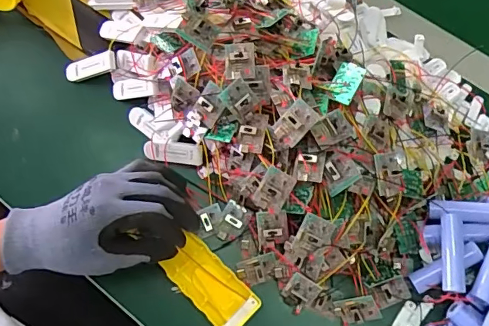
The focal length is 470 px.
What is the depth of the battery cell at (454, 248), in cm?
42.9
